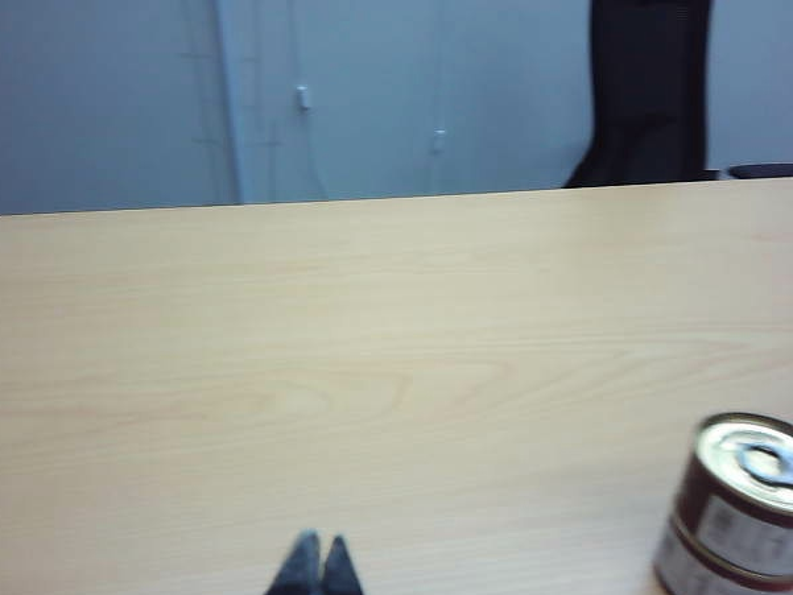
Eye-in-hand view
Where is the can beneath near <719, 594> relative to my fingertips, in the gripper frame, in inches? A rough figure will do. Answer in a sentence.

The fingertips will meet the can beneath near <719, 594> after a gripper-frame move of 6 in right, 5 in down and 4 in forward.

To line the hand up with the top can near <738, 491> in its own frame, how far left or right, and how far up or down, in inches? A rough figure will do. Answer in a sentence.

The alignment correction needed for the top can near <738, 491> in the gripper frame is 6 in right and 3 in down.

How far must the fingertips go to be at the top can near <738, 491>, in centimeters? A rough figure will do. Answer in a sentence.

The top can near <738, 491> lies roughly 20 cm from the fingertips.

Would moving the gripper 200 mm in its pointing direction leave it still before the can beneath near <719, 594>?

no

